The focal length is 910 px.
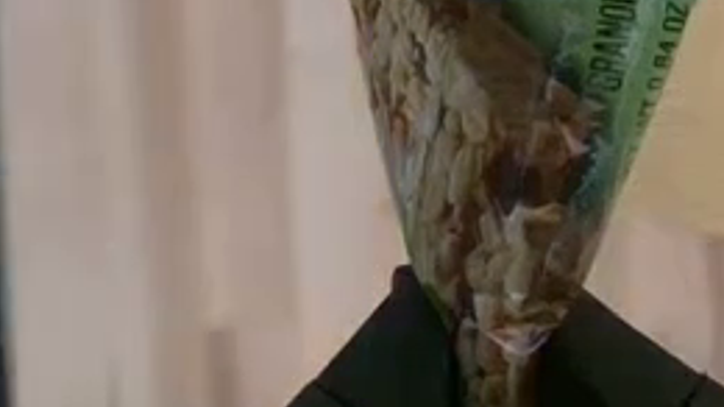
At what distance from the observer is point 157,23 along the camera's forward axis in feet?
1.296

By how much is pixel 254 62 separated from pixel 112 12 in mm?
70

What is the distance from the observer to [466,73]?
84mm

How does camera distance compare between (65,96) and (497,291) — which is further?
(65,96)

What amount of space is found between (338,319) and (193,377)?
0.071 m

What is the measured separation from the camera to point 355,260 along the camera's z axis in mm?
379

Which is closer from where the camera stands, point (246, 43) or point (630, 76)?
point (630, 76)

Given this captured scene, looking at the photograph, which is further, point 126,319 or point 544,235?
point 126,319

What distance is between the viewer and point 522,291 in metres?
0.085

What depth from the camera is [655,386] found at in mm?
73

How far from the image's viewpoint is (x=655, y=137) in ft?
1.129

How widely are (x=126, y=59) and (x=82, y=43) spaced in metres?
0.023

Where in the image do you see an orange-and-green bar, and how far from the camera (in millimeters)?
(499, 82), 83 millimeters

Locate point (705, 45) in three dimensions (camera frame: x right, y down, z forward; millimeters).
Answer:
(132, -60, 337)

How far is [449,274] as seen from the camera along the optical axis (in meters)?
0.089

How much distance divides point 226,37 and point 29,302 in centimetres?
15.1

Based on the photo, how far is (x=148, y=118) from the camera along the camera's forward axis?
39.9cm

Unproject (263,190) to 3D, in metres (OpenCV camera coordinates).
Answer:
(-0.041, -0.006, 0.388)
